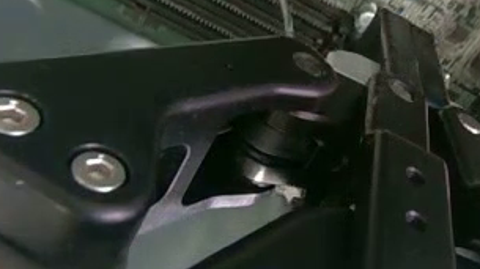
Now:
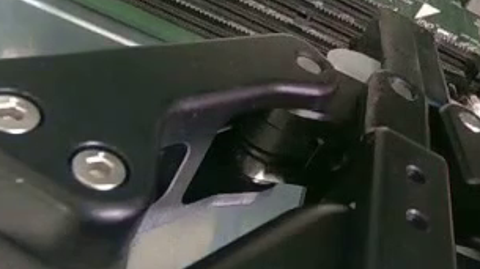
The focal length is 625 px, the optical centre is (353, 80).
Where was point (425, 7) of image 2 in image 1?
out of view
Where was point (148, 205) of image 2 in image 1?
on the gripper
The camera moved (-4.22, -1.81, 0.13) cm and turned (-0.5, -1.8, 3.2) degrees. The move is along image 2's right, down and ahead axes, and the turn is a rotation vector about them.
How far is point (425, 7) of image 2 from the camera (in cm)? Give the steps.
In image 1: out of view, so can't triangulate
Depth by eye ≈ 21.9 cm
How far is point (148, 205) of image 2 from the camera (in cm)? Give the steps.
In image 1: it moves with the camera, so can't triangulate
Depth by eye ≈ 7.1 cm
